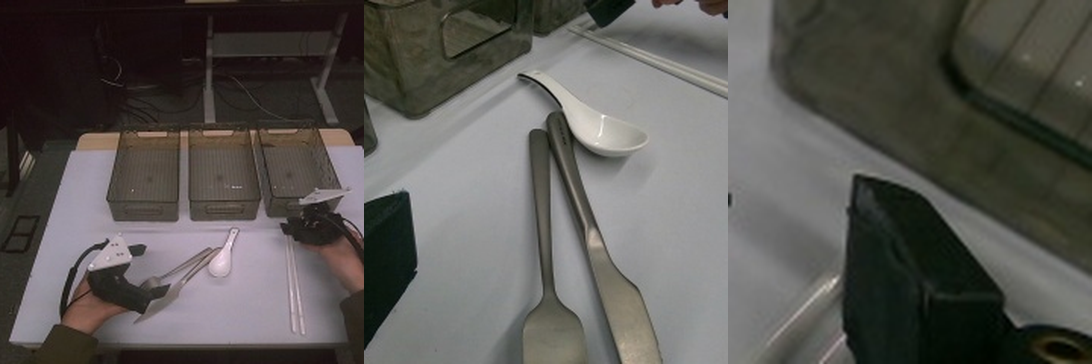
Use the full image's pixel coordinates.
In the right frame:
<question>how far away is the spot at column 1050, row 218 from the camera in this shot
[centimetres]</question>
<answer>Around 13.3 cm.</answer>
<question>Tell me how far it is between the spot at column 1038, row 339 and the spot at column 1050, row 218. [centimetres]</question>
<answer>Around 6.2 cm.</answer>
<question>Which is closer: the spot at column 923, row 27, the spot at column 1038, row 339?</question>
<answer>The spot at column 1038, row 339.</answer>
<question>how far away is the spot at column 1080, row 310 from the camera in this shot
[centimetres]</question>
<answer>Around 13.8 cm.</answer>
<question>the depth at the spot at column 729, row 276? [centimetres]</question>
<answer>Around 12.7 cm.</answer>
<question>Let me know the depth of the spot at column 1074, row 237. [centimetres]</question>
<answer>Around 13.3 cm.</answer>
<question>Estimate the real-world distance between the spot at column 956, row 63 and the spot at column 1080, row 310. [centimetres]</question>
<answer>Around 5.2 cm.</answer>
